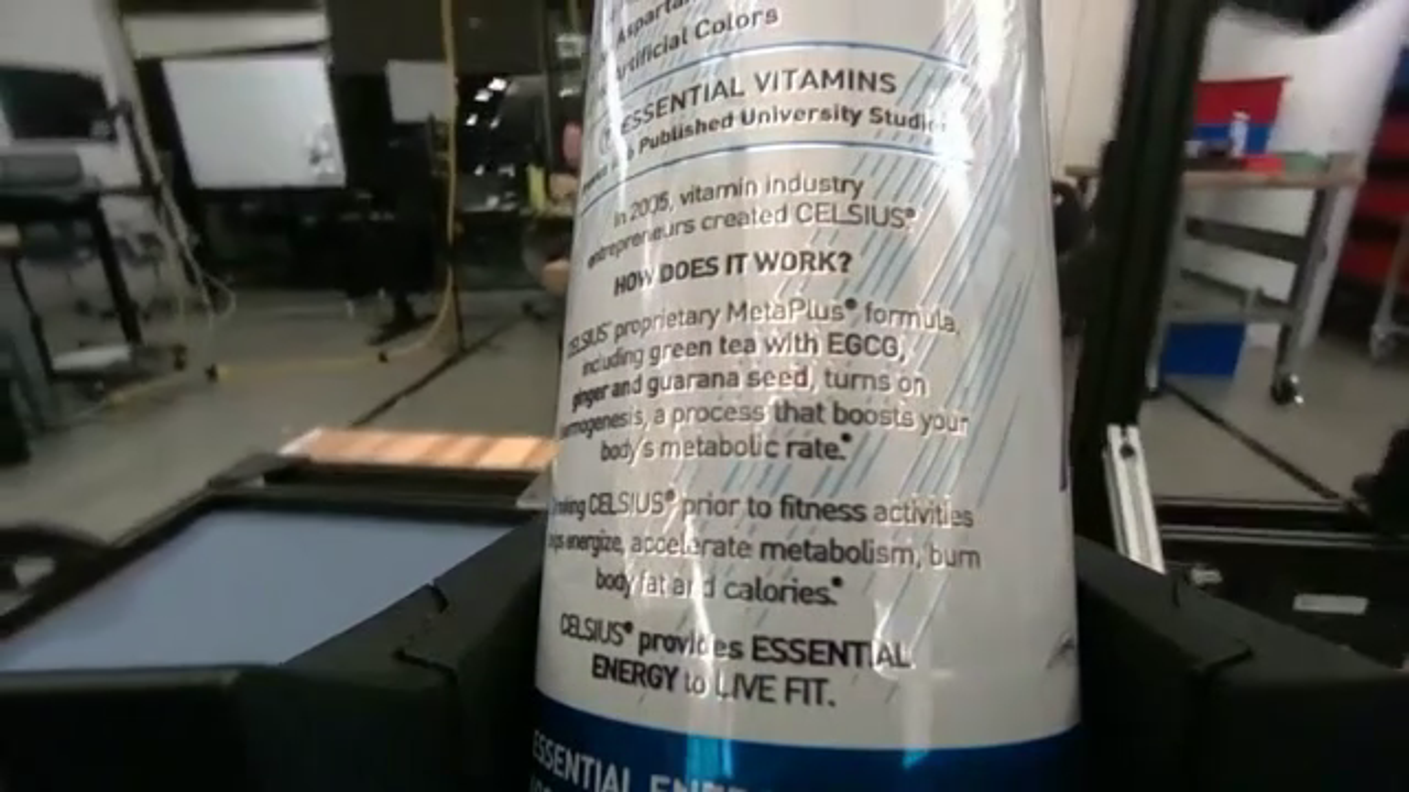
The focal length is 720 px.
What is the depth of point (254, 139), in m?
3.43
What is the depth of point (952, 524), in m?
0.06
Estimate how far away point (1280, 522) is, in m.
0.58
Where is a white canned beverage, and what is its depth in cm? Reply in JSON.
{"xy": [809, 625], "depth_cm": 5.9}
